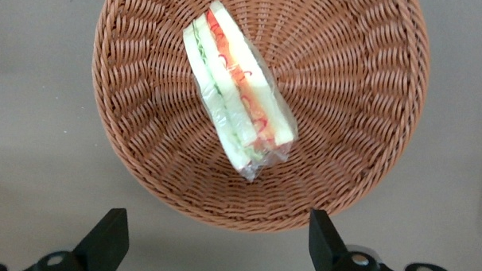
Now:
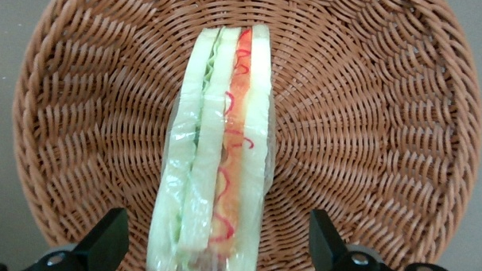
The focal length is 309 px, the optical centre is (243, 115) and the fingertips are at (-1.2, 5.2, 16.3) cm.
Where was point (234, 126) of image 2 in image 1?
[235, 70]
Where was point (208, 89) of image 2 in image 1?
[208, 61]
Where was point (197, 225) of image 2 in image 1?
[246, 131]
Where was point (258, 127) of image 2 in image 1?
[249, 61]
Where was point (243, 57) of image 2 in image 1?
[216, 29]
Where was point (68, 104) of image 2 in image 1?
[141, 130]
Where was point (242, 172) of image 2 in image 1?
[254, 89]
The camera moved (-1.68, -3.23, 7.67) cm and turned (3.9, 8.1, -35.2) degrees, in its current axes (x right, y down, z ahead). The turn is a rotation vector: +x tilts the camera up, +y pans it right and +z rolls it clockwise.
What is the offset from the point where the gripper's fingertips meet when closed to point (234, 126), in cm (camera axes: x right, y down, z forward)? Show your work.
In image 1: (235, 70)
Lens distortion: small
Corrected for the turn = (235, 70) rotated by (-3.9, -8.1, 35.2) degrees = (215, 80)
Disparity in y = 80 - 126 = -46 px
Pixels from centre = 80 - 115 = -35 px
Depth = (focal length * move down - pixels from centre * move ahead) / disparity = (309 * (-3.23) - (-35) * 7.67) / (-46) = (-998.07 - (-268.45)) / (-46) = -729.62 / (-46) = 15.9 cm
Right of the camera = (x - centre x) * depth / focal length = (234 - 243) * 15.9 / 309 = -0.5 cm
Down from the camera = (y - centre y) * depth / focal length = (126 - 115) * 15.9 / 309 = 0.6 cm
From the fingertips = (right, down, depth) - fingertips = (-0.5, 0.6, 15.9) - (-1.2, 5.2, 16.3) = (0.7, -4.6, -0.4) cm
Between the fingers? no
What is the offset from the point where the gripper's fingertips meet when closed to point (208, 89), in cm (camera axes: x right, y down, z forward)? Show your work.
In image 1: (208, 61)
Lens distortion: small
Corrected for the turn = (208, 61) rotated by (-3.9, -8.1, 35.2) degrees = (198, 57)
Disparity in y = 57 - 89 = -32 px
Pixels from centre = 57 - 115 = -58 px
Depth = (focal length * move down - pixels from centre * move ahead) / disparity = (309 * (-3.23) - (-58) * 7.67) / (-32) = (-998.07 - (-444.86)) / (-32) = -553.21 / (-32) = 17.3 cm
Right of the camera = (x - centre x) * depth / focal length = (208 - 243) * 17.3 / 309 = -2.0 cm
Down from the camera = (y - centre y) * depth / focal length = (89 - 115) * 17.3 / 309 = -1.5 cm
From the fingertips = (right, down, depth) - fingertips = (-2.0, -1.5, 17.3) - (-1.2, 5.2, 16.3) = (-0.8, -6.7, 1.0) cm
Between the fingers? no
